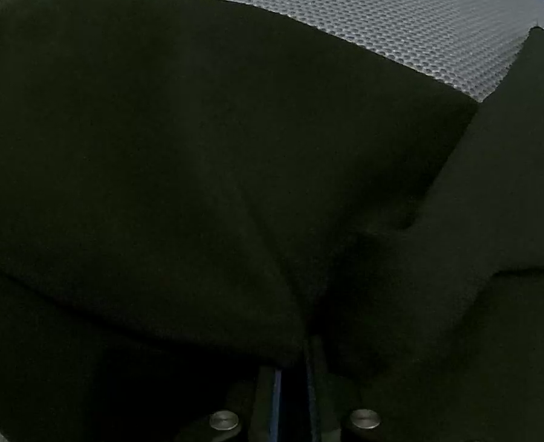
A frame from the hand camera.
1. What distance is the spot seen at (151, 168) from the camera at?
Around 134 millimeters.
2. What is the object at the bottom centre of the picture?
It appears to be the gripper, with a round metal fastener on each side.
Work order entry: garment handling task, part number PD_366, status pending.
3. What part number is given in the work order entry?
PD_366
4. Can you tell me whether the point at (50, 147) or the point at (219, 298) is closer to the camera?
The point at (219, 298).
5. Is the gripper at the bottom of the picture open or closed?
Nearly or fully closed
6. From this vantage point, how far off is the point at (350, 144)?
145 millimeters, roughly.
7. Next, the distance between the point at (528, 399) and the spot seen at (151, 168).
approx 163 millimeters
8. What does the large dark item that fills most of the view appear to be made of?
Fabric
